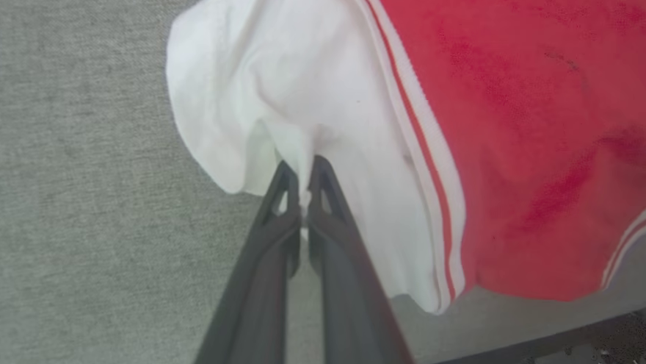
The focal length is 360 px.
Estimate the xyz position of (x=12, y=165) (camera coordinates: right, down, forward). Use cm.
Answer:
(-11.4, -0.6, 12.6)

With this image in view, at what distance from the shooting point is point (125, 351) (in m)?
0.145

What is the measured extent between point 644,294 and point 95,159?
0.249 metres

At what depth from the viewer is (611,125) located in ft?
0.466

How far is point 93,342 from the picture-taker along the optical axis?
142mm

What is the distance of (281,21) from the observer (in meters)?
0.117

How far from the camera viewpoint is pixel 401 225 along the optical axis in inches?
5.46

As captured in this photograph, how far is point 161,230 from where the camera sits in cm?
13.8

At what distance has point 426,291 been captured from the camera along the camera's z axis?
14.5 centimetres

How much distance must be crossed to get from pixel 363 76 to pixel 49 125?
0.382 ft

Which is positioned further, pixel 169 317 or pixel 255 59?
pixel 169 317

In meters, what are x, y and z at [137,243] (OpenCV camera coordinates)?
(-0.071, 0.023, 0.137)

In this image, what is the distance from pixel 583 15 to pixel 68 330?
0.811 feet

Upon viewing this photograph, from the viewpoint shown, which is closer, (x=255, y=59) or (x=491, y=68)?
(x=255, y=59)

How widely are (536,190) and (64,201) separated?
0.182m

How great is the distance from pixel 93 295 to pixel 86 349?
0.023 m

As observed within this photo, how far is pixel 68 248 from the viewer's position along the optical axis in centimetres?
13.4

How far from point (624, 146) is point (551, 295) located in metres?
0.070

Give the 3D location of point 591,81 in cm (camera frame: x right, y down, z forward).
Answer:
(11.3, -4.2, 14.4)

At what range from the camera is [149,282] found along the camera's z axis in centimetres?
14.1
